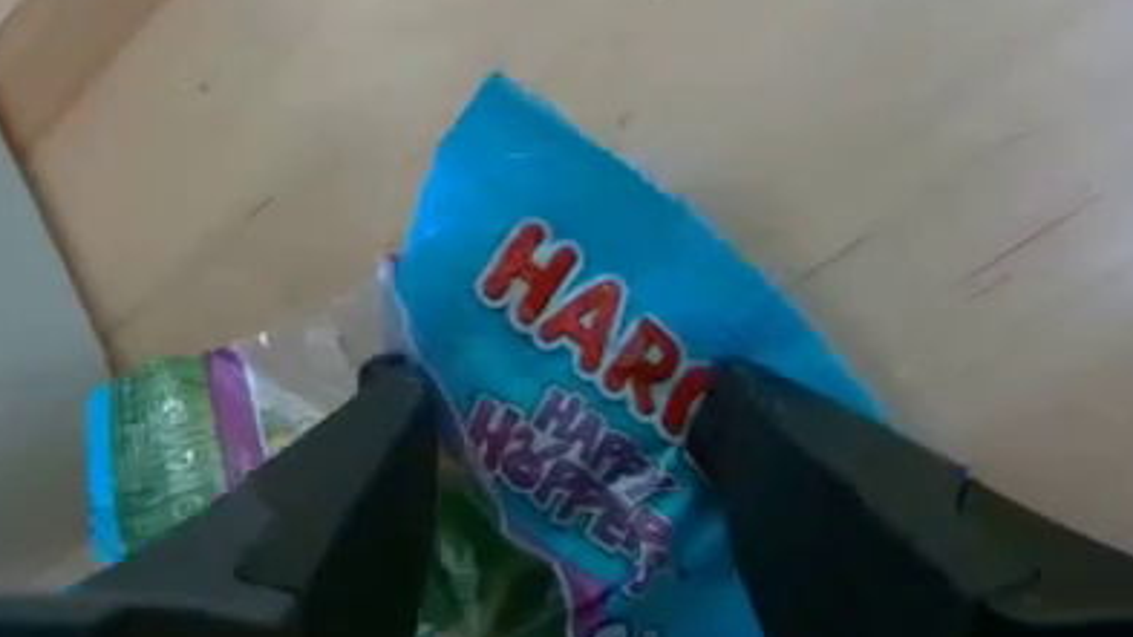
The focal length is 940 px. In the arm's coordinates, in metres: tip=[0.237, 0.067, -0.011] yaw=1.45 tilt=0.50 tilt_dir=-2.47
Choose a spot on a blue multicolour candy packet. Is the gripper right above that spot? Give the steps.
Blue multicolour candy packet: pixel (618, 387)
Spot straight below the gripper: (581, 399)
Offset right in the image ~ 0.007 m
Offset up in the image ~ 0.003 m
Image right, in the arm's axes = (cos(yaw), sin(yaw)) = (cos(1.45), sin(1.45)) = (0.121, 0.993)
Image up, in the arm's axes = (-sin(yaw), cos(yaw)) = (-0.993, 0.121)
Move = offset right * image right + offset up * image up = 0.007 * (0.121, 0.993) + 0.003 * (-0.993, 0.121) = (-0.002, 0.007) m
New position = tip + move = (0.237, 0.067) + (-0.002, 0.007) = (0.235, 0.074) m
Distance to move = sqrt((-0.002)**2 + 0.007**2) = 0.007 m
Lined up (within 0.02 m)? 0.007 < 0.02, so yes
